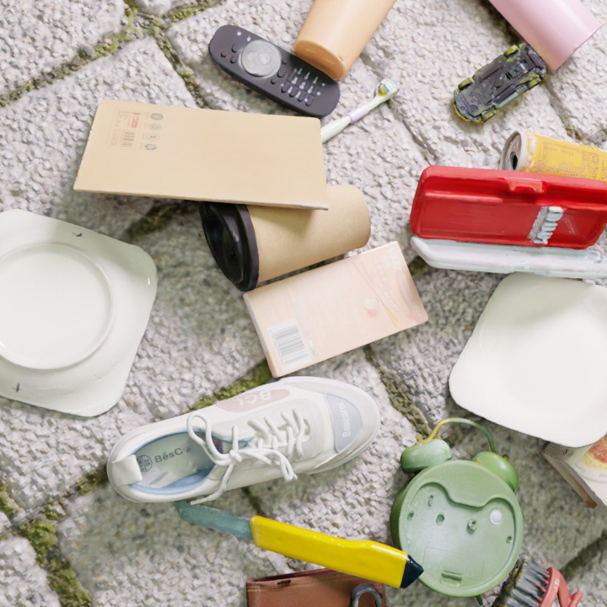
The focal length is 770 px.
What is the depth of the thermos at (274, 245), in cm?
70.3
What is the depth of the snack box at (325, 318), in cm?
72.7
